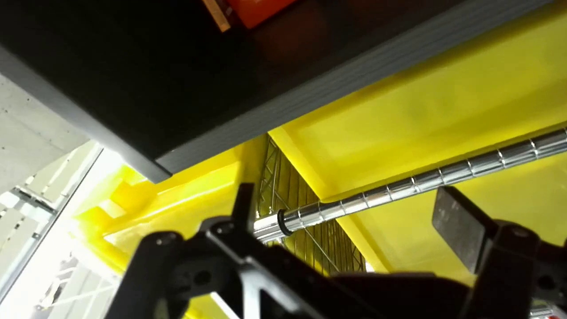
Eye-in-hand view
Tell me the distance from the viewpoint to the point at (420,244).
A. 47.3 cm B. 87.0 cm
A
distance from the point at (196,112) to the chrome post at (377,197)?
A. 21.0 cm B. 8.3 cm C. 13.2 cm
A
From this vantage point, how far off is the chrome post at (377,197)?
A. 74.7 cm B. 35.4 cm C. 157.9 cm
B
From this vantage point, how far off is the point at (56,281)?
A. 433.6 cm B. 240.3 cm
B
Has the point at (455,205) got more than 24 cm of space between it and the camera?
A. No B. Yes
A
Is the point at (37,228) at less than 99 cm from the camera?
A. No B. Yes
A
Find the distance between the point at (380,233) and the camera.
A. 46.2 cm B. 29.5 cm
A
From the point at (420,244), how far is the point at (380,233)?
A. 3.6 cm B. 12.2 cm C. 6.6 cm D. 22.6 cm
C
